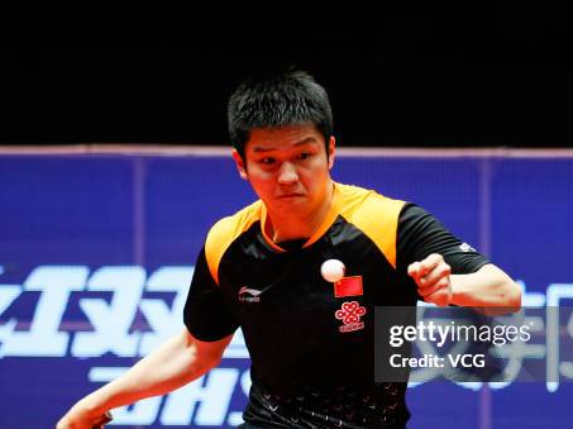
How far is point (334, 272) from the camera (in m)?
5.309
